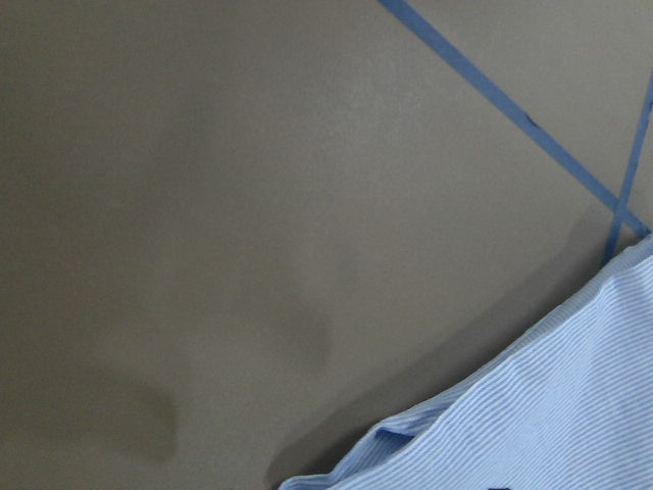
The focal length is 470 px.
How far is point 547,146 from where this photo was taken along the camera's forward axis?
25.8cm

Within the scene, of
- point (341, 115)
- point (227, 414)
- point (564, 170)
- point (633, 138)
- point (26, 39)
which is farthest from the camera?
point (633, 138)

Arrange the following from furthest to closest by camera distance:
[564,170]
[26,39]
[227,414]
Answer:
[564,170], [227,414], [26,39]

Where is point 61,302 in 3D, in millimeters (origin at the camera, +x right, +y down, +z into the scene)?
(-82, 17, 146)

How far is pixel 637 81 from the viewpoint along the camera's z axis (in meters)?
0.30

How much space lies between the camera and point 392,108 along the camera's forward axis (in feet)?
0.68

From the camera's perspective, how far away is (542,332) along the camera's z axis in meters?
0.24

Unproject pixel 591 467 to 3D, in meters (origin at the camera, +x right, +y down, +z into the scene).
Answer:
(0.148, 0.123, 0.265)

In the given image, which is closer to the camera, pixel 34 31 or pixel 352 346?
pixel 34 31

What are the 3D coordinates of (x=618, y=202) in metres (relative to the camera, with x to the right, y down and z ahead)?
(0.180, -0.028, 0.292)

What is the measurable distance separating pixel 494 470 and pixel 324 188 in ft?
0.49

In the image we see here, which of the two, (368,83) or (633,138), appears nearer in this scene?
(368,83)

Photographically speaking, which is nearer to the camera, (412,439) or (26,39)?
(26,39)

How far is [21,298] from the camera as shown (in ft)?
0.46

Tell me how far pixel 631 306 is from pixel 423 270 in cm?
15.3

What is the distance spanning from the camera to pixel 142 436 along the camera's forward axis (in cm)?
15.7

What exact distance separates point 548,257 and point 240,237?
6.91 inches

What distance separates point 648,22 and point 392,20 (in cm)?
22.0

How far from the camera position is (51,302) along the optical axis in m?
0.14

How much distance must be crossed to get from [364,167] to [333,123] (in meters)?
0.02

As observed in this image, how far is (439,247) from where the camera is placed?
221 millimetres

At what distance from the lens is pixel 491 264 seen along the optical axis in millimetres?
238

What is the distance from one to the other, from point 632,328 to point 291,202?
0.23 metres
